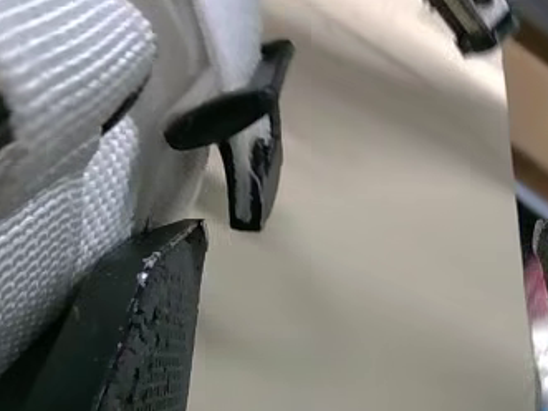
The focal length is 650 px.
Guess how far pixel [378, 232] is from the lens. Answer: Depth: 17.9 centimetres.
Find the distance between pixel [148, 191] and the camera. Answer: Its depth is about 9.3 centimetres.
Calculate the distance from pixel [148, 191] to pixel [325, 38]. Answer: Around 18.0 centimetres.
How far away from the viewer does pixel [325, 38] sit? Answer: 25.7 centimetres or so.
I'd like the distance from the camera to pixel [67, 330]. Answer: 6.7 centimetres.
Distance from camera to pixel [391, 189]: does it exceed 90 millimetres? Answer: yep
